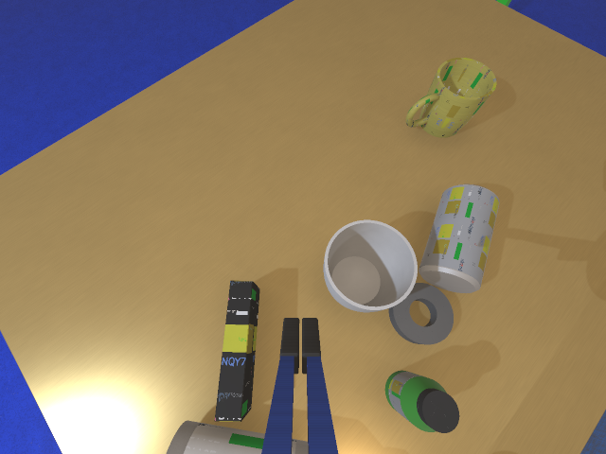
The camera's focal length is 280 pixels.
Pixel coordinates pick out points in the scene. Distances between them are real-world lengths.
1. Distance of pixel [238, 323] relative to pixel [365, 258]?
About 17.7 centimetres
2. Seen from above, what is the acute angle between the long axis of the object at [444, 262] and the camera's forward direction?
About 26°
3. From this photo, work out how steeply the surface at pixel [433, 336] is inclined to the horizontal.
About 0°
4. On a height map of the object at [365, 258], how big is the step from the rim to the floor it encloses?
About 8.7 centimetres
